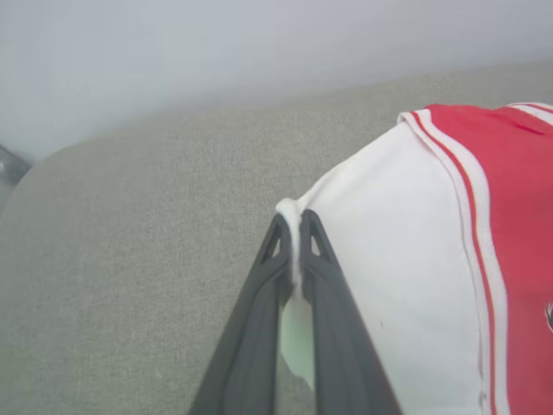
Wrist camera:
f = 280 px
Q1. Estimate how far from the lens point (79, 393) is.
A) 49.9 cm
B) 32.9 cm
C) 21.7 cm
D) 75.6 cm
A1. C

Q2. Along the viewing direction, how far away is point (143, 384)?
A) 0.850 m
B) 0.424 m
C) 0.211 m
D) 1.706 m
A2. C

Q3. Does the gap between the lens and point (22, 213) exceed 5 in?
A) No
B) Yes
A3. B

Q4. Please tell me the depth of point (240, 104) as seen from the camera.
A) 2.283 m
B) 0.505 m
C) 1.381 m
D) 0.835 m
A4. B

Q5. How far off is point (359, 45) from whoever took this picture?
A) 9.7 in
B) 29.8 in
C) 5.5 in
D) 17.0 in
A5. D

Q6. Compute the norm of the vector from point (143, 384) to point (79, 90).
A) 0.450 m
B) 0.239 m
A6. A

